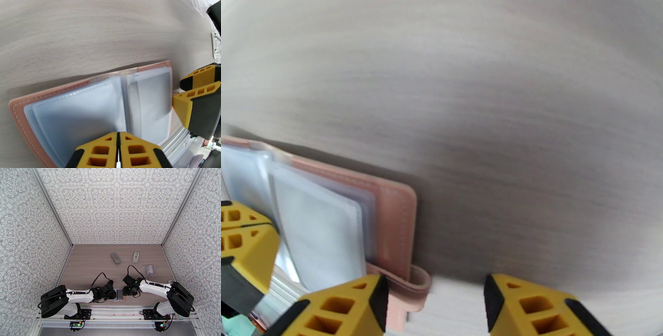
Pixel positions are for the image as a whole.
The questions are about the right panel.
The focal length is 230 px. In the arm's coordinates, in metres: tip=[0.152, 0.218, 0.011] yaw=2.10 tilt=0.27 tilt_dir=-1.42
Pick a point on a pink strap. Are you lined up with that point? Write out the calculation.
Pink strap: pixel (414, 279)
Going straight down, the gripper lands at: (449, 279)
Error right in the image ≈ -0.015 m
Error up in the image ≈ 0.000 m
Image right, in the arm's axes = (cos(yaw), sin(yaw)) = (cos(2.10), sin(2.10)) = (-0.505, 0.863)
Image up, in the arm's axes = (-sin(yaw), cos(yaw)) = (-0.863, -0.505)
Move = error right · image right + error up · image up = -0.015 · (-0.505, 0.863) + 0.000 · (-0.863, -0.505) = (0.008, -0.013) m
New position = tip + move = (0.152, 0.218) + (0.008, -0.013) = (0.160, 0.205) m
Distance to move = √(0.008² + (-0.013)²) = 0.015 m
Lined up (within 0.02 m)? 0.015 < 0.02, so yes
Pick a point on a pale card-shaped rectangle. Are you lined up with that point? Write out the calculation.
Pale card-shaped rectangle: pixel (315, 231)
Going straight down, the gripper lands at: (449, 279)
Error right in the image ≈ -0.059 m
Error up in the image ≈ 0.020 m
Image right, in the arm's axes = (cos(yaw), sin(yaw)) = (cos(2.10), sin(2.10)) = (-0.505, 0.863)
Image up, in the arm's axes = (-sin(yaw), cos(yaw)) = (-0.863, -0.505)
Move = error right · image right + error up · image up = -0.059 · (-0.505, 0.863) + 0.020 · (-0.863, -0.505) = (0.013, -0.061) m
New position = tip + move = (0.152, 0.218) + (0.013, -0.061) = (0.165, 0.157) m
Distance to move = √(0.013² + (-0.061)²) = 0.062 m
Lined up (within 0.02 m)? 0.062 ≥ 0.02, so no
